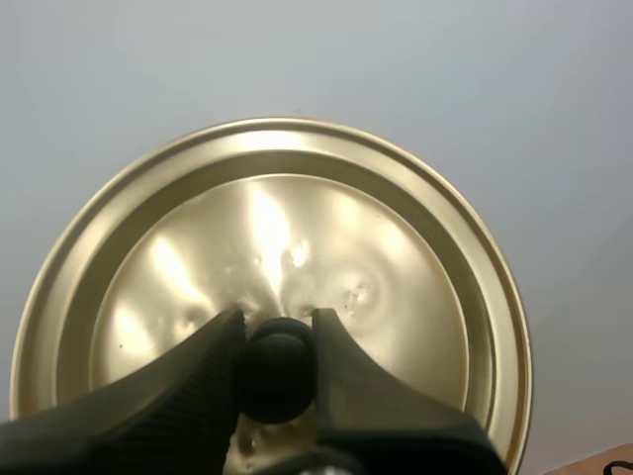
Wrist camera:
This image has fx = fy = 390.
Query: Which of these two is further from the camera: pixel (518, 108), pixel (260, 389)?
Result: Pixel (518, 108)
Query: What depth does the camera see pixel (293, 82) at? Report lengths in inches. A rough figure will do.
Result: Roughly 14 inches
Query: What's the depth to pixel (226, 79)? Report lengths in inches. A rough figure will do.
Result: Roughly 13 inches
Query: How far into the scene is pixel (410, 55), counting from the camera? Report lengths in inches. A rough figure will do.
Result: Roughly 14 inches
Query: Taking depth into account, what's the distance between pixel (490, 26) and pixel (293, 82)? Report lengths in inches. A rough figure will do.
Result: Roughly 7 inches
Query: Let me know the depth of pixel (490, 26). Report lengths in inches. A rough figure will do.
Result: Roughly 14 inches
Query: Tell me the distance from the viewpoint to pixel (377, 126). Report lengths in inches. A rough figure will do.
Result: Roughly 14 inches
